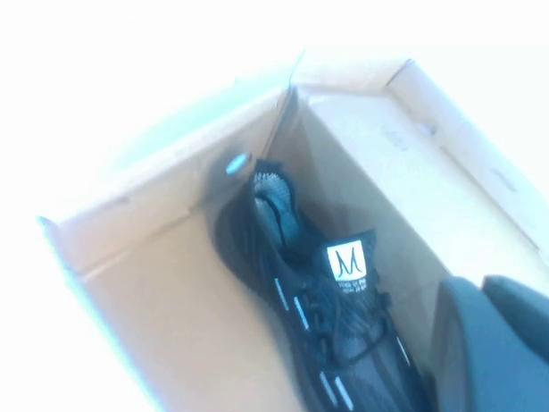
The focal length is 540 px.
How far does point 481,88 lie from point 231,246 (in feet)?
1.116

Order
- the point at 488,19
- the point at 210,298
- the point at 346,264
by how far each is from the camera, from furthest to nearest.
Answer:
the point at 488,19 → the point at 210,298 → the point at 346,264

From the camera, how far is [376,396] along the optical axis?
0.413 m

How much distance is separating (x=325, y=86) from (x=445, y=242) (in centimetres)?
16.8

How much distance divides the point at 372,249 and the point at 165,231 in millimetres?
191

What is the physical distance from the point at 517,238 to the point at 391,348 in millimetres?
209

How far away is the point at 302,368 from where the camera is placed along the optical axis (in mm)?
432

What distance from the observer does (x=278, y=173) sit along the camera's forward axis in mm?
419

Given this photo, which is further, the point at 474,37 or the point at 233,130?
the point at 474,37

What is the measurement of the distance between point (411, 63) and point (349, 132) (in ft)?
0.631

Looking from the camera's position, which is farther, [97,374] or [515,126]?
[515,126]

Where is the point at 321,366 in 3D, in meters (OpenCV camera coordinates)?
(0.037, 0.125, 0.416)

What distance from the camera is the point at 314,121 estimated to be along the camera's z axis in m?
0.428

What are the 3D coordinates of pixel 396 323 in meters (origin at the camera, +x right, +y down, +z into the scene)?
(0.106, 0.102, 0.467)

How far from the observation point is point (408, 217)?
406mm

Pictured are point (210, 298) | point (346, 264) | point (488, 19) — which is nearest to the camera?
point (346, 264)

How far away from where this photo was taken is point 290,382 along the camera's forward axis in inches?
17.94

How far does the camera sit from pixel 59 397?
0.415 m

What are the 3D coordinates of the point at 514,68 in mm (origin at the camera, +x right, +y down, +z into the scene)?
(249, -143, 567)

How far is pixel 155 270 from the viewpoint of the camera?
1.539ft

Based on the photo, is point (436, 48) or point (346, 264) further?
point (436, 48)

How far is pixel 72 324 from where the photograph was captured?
438 millimetres

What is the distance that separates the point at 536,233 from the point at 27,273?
0.482 meters
